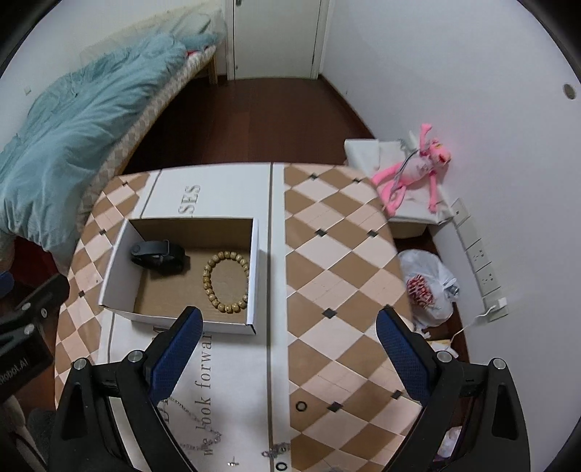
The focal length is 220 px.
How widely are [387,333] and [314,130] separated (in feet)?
4.654

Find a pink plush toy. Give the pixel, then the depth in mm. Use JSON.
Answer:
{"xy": [418, 167], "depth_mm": 696}

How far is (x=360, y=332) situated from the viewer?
10.30 inches

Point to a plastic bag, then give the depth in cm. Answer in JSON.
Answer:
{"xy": [429, 283], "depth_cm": 59.2}

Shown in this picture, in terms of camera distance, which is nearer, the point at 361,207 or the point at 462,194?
the point at 361,207

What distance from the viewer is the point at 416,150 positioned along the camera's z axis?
70.4 cm

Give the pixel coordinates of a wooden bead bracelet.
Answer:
[227, 281]

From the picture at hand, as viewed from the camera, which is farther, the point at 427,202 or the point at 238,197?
the point at 427,202

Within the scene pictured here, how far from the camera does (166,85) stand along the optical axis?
695 mm

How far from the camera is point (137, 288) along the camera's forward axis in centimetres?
25.9

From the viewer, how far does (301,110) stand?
1415 mm

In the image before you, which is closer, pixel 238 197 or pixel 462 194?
pixel 238 197

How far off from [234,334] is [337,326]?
0.127m

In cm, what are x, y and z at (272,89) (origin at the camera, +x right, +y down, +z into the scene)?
(-14.3, -139.6, 162.5)

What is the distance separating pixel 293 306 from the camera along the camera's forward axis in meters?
0.274

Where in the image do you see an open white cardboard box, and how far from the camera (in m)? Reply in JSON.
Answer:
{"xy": [254, 261], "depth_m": 0.223}

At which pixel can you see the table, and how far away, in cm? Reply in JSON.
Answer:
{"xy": [345, 254], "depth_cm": 31.7}

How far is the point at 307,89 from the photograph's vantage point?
168.0cm

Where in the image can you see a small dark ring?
(301, 406)

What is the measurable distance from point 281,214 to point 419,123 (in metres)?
0.848

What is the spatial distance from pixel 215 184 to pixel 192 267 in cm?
16.1

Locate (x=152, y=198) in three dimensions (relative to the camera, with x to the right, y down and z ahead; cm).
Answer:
(-24.7, -8.8, 34.7)

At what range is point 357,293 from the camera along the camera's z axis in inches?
11.31
